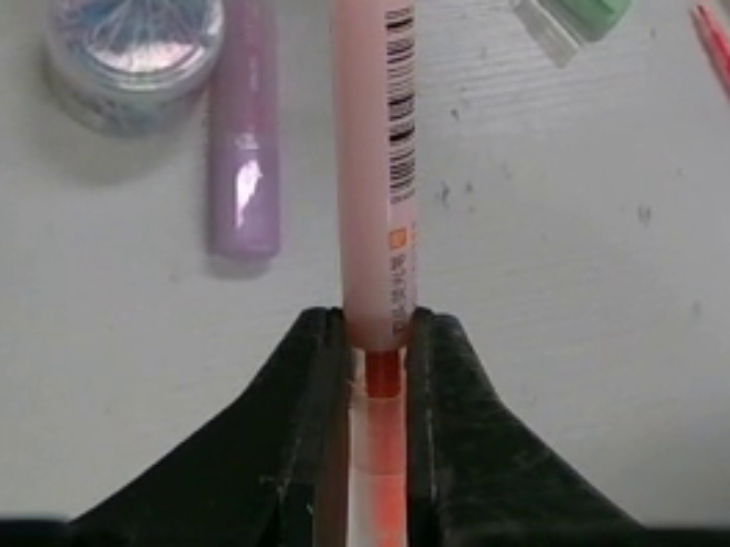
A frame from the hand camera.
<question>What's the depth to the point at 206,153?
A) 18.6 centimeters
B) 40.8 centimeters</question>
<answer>B</answer>
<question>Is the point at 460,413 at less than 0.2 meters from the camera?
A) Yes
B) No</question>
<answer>A</answer>
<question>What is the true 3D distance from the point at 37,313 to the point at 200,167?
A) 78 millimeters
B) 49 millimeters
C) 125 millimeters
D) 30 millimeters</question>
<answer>A</answer>
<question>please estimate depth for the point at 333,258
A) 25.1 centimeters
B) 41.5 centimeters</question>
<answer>B</answer>
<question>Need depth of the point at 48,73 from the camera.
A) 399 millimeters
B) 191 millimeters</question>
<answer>A</answer>
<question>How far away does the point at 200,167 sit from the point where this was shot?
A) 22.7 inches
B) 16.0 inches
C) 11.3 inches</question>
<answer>B</answer>
